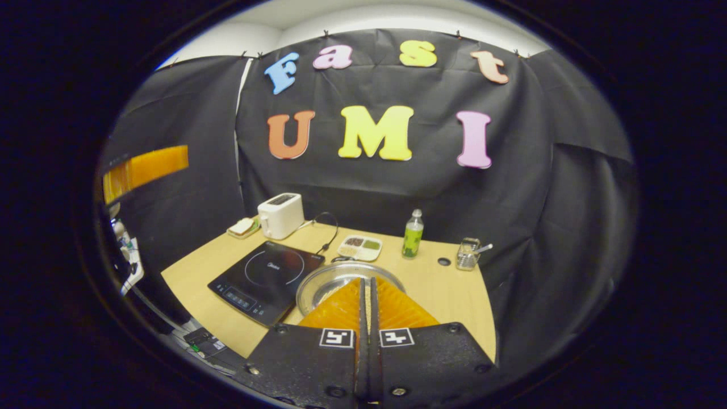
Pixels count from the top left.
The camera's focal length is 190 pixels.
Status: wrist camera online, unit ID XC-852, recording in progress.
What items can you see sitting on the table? Toaster, cooktop, round metal dish, divided tray, bottle, wire holder
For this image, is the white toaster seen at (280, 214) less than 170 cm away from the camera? Yes
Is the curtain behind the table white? No, the curtain is black.
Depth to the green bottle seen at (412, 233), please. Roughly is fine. 63 cm
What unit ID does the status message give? The unit ID is XC-852.
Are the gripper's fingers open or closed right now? They look closed.
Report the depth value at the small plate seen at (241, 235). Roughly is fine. 68 cm
